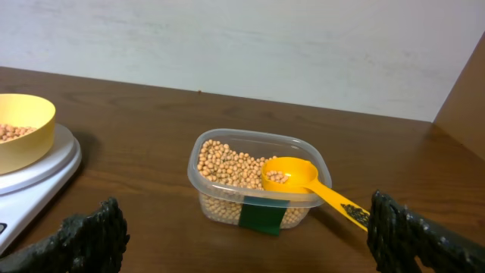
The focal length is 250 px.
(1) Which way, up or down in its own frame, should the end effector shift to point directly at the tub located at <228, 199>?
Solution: down
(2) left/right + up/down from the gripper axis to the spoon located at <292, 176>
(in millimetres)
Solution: right: 64 millimetres, down: 103 millimetres
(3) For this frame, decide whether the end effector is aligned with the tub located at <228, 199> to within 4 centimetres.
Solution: nope
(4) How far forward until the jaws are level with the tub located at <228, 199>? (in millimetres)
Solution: 120 millimetres
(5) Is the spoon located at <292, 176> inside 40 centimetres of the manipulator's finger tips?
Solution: yep
